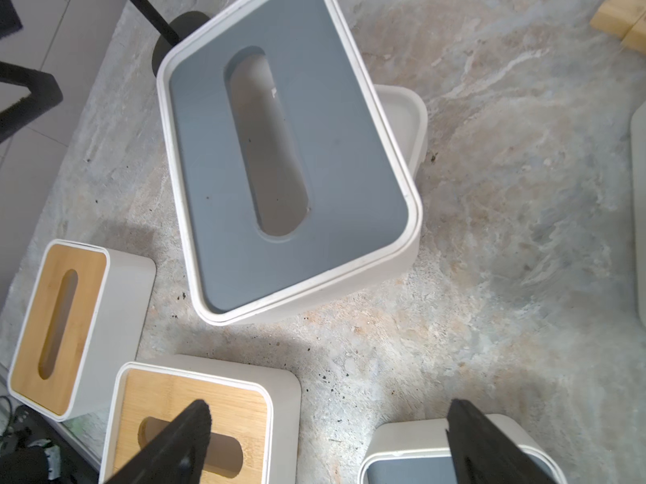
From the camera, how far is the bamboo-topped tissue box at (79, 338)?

Roughly 304 mm

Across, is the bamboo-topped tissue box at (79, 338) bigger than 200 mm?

No

